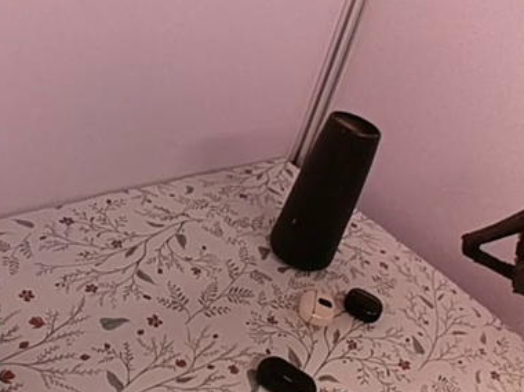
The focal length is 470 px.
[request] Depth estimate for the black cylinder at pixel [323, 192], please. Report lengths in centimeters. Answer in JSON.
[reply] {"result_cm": 59.8}
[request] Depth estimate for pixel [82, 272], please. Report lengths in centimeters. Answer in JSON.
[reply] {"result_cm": 50.8}
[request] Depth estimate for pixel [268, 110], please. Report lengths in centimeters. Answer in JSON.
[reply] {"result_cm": 84.4}
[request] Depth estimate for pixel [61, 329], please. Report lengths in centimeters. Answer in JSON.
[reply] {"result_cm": 43.2}
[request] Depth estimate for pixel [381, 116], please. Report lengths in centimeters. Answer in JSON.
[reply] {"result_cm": 85.7}
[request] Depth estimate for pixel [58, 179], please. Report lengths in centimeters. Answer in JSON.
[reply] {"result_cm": 58.3}
